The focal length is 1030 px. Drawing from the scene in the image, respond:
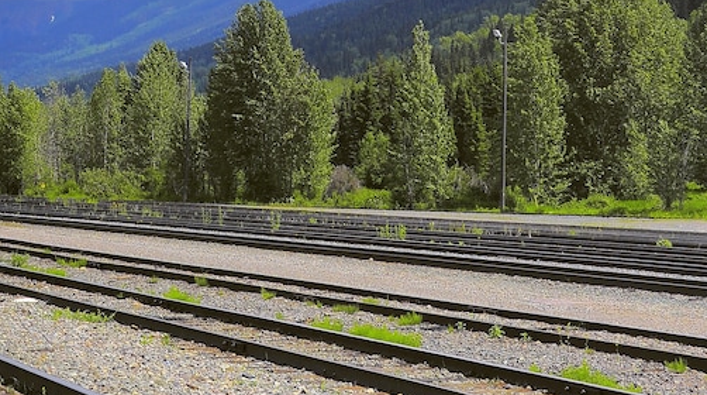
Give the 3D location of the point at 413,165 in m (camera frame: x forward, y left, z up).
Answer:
(58.02, -3.29, 1.79)

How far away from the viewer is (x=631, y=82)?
66472 millimetres

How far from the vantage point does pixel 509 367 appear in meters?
10.8

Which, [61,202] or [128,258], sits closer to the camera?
[128,258]

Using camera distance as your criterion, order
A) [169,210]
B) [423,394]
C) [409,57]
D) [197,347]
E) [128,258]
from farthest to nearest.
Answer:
[409,57] > [169,210] > [128,258] > [197,347] > [423,394]

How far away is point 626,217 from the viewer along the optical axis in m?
48.6

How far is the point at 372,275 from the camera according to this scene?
21739 millimetres

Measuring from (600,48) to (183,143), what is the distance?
28420mm

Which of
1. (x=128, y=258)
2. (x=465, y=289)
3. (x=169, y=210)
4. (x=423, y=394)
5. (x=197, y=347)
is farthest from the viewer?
(x=169, y=210)

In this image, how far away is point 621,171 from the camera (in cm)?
6166

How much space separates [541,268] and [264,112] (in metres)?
44.2

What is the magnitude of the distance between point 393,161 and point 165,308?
143ft

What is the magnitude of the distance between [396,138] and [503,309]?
142 feet

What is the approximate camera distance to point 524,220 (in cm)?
4572

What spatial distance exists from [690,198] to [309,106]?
22.8 m

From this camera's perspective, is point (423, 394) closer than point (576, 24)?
Yes

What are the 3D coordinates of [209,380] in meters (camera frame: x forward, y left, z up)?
(10.38, 1.46, -1.83)

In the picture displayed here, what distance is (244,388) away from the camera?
10.0m

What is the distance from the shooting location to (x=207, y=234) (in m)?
32.6

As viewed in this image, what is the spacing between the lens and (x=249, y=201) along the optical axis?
2622 inches

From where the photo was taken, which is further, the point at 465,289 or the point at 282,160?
the point at 282,160

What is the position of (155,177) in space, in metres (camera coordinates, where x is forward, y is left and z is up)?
(75.18, 14.65, 1.48)

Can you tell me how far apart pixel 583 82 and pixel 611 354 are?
57.8 m
